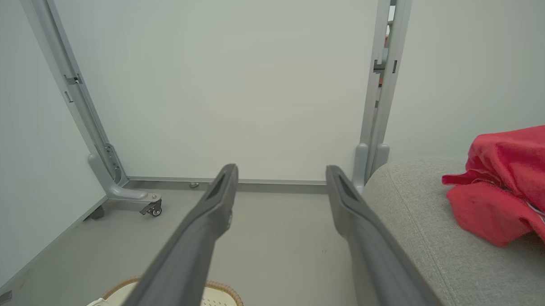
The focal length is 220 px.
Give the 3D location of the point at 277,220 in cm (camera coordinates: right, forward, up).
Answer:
(2.0, 75.1, -22.9)

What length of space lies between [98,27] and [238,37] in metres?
0.426

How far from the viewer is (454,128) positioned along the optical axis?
0.645 metres

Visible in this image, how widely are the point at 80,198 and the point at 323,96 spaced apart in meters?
0.835

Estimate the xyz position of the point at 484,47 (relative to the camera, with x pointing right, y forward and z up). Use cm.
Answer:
(54.6, 53.5, 27.2)

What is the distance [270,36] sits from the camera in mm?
598

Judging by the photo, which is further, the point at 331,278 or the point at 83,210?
the point at 83,210

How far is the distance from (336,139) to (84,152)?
2.691 ft

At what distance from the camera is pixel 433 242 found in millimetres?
272

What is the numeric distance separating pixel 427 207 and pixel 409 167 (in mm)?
111

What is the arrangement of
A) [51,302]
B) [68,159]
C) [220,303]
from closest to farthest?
[220,303]
[51,302]
[68,159]

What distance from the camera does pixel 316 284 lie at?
0.545 meters

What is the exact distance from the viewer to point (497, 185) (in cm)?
25.1

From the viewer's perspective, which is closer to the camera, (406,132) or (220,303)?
(220,303)

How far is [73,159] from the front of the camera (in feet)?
2.186

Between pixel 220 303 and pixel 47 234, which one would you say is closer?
pixel 220 303

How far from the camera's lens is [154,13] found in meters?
0.599

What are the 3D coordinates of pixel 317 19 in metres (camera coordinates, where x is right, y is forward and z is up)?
(0.119, 0.565, 0.348)

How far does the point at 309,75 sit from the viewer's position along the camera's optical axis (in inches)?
24.97

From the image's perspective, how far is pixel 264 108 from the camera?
69.8cm

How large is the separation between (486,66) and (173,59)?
87.6 cm

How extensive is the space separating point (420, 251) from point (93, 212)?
3.220ft

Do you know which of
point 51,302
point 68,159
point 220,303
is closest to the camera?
point 220,303
